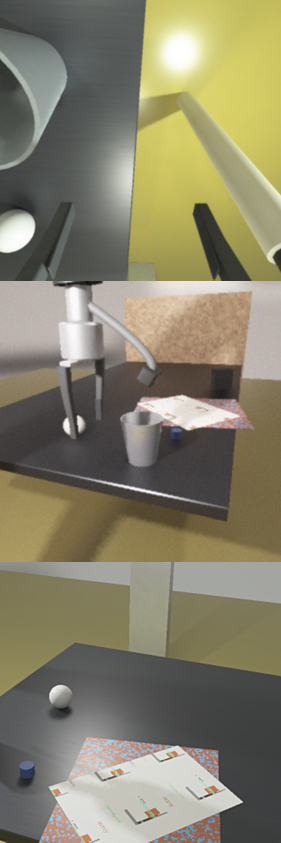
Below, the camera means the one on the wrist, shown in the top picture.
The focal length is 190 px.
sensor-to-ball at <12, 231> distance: 9.8 inches.
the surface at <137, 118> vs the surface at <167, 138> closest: The surface at <137, 118>.
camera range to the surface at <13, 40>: 4.4 inches.
